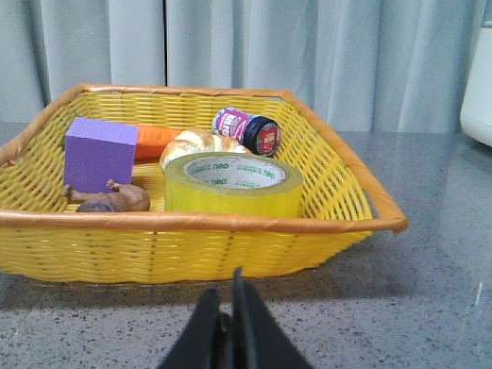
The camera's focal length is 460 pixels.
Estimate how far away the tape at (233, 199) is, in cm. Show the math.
Physical size: about 10.2 cm
Edge pixels: (166, 179), (301, 187)
Size in the image = sqrt((301 - 166)^2 + (187 - 179)^2) = 135 px
Distance = focal length * physical size / size in the image = 460 * 10.2 / 135 = 34.8 cm
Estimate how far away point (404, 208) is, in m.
0.46
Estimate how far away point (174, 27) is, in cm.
70.5
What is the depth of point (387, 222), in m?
0.28
